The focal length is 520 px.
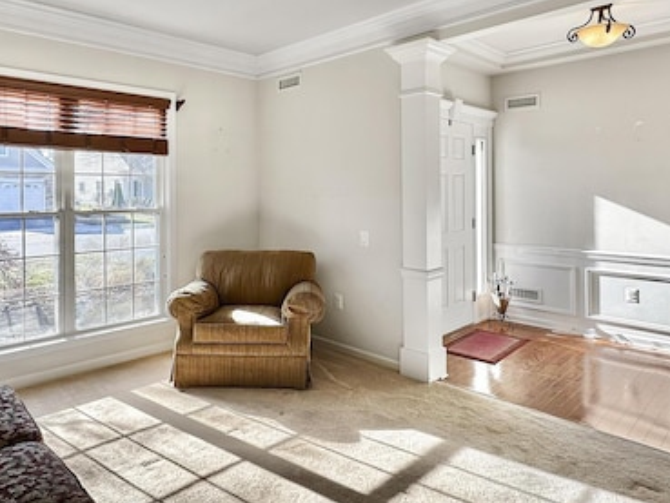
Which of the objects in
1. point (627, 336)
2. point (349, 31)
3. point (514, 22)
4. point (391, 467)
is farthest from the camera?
point (627, 336)

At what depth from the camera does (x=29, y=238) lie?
3646 millimetres

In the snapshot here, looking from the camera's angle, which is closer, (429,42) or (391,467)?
(391,467)

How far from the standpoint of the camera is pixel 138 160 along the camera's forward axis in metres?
4.20

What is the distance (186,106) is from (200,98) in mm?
172

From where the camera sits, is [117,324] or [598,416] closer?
[598,416]

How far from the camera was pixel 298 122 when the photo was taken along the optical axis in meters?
4.62

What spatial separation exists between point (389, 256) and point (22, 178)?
276 centimetres

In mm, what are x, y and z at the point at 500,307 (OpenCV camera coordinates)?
(1662, 547, 5467)

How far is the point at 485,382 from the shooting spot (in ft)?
12.8

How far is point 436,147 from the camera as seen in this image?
3.74 metres

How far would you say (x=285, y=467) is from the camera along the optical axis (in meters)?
2.67

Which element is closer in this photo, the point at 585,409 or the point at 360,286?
the point at 585,409

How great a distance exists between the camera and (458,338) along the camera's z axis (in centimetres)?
499

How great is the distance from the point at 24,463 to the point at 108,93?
300 centimetres

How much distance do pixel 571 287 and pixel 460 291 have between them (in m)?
1.03

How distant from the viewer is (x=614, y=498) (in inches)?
97.9

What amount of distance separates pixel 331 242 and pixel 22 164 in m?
2.45

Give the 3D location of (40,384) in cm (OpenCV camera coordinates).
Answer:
(-212, 94, 370)

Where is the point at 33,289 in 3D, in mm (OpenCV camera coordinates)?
(-2199, 267, 3694)

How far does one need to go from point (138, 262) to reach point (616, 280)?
4204mm

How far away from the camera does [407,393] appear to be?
144 inches

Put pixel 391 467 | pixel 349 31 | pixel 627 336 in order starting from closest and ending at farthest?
pixel 391 467 → pixel 349 31 → pixel 627 336
